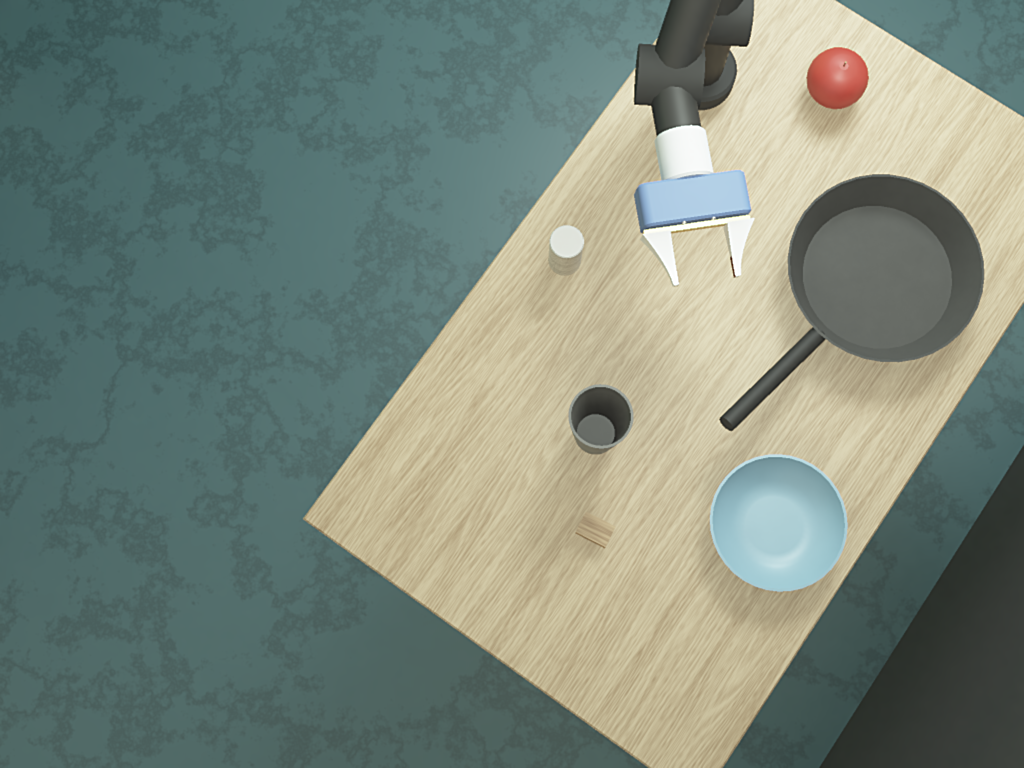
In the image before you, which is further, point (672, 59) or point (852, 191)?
point (852, 191)

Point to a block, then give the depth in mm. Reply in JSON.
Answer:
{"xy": [595, 529], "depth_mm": 1629}

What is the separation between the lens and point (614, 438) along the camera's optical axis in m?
1.660

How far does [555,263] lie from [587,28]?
983 millimetres

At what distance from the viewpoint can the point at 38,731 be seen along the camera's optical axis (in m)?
2.252

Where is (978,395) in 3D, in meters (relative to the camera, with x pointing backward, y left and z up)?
(-2.365, -0.807, -0.020)

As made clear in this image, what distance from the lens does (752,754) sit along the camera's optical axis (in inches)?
88.16

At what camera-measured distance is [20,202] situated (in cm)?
244.8

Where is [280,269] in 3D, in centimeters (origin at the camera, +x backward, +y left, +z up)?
(-241.9, 41.0, 20.3)

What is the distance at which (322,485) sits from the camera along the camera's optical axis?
2.337 m

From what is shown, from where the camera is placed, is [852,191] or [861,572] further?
[861,572]

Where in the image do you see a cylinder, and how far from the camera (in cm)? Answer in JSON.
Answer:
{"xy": [565, 250], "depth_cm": 164.2}

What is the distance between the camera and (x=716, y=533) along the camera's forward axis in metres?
1.617

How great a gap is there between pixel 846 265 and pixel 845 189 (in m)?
0.094

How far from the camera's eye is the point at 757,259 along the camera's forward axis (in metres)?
1.717

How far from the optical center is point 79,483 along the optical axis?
2340mm

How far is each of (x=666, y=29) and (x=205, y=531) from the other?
48.66 inches

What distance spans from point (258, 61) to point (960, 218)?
4.470 ft

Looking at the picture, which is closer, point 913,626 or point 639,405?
point 639,405
